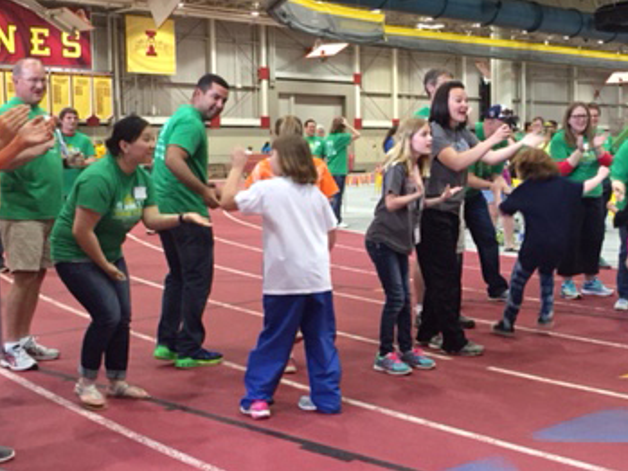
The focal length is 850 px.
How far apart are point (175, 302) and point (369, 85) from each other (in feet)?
88.6

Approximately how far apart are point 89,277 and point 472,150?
7.97 feet

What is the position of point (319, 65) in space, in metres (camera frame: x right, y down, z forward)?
(0.20, -6.08, 30.38)

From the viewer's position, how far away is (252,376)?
4.61 m

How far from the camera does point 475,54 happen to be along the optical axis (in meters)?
23.3

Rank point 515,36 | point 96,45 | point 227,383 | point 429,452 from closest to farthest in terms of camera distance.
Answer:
point 429,452, point 227,383, point 96,45, point 515,36

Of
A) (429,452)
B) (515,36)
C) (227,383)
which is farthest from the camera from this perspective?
(515,36)

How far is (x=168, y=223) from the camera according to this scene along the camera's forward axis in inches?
189

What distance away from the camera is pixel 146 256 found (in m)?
11.7

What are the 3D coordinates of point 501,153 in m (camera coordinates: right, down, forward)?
(1.19, -0.52, 5.30)

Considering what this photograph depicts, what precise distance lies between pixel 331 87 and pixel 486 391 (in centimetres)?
2641

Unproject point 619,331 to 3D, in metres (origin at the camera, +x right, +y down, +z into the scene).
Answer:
(2.39, 0.75, 6.48)

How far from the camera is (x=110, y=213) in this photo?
466 centimetres

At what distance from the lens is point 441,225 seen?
5599 mm

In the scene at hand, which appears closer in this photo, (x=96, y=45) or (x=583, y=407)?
(x=583, y=407)

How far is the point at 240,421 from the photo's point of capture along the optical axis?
4494 mm

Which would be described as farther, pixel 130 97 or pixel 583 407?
pixel 130 97

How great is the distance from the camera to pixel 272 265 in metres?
4.49

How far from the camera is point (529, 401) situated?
15.5ft

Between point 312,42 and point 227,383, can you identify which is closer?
point 227,383

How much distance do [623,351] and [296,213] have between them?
2.81m

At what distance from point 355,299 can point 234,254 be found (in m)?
3.82

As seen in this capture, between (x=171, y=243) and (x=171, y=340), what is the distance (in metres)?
0.72
